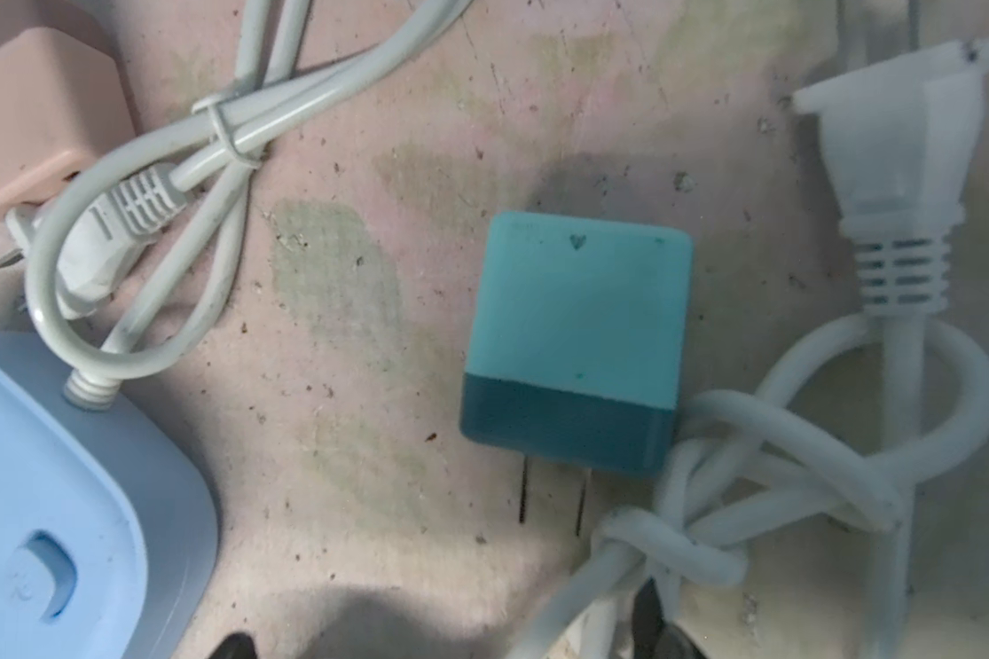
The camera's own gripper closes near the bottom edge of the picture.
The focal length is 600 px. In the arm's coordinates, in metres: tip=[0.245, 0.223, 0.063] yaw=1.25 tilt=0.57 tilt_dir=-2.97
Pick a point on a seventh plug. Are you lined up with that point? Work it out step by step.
Seventh plug: at (579, 332)
Where the gripper would land: (505, 545)
Gap right in the image: about 0.019 m
Gap up in the image: about 0.048 m
Image right, in the arm's axes = (cos(yaw), sin(yaw)) = (cos(1.25), sin(1.25)) = (0.315, 0.949)
Image up, in the arm's axes = (-sin(yaw), cos(yaw)) = (-0.949, 0.315)
Move = gap right * image right + gap up * image up = 0.019 * (0.315, 0.949) + 0.048 * (-0.949, 0.315) = (-0.040, 0.033) m
Goal = tip + move = (0.245, 0.223) + (-0.040, 0.033) = (0.205, 0.256) m
Distance to move = sqrt((-0.040)^2 + 0.033^2) = 0.052 m
Lined up (within 0.02 m)? 0.052 >= 0.02, so no
